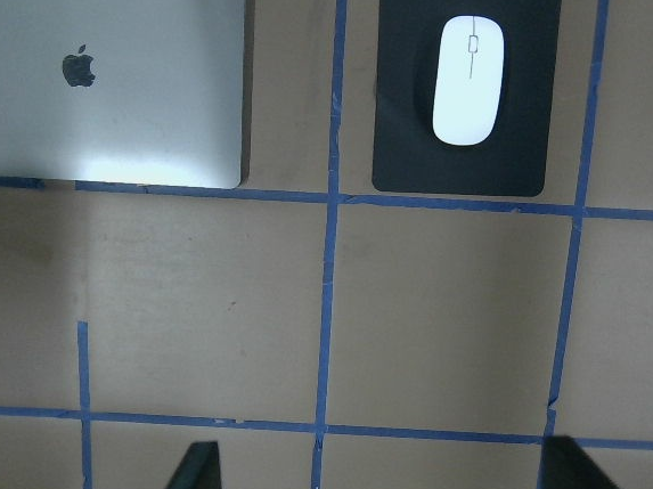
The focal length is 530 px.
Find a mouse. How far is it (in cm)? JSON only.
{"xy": [468, 80], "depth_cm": 47.2}
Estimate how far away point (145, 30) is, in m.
0.48
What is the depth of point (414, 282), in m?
0.53
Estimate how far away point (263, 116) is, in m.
0.50
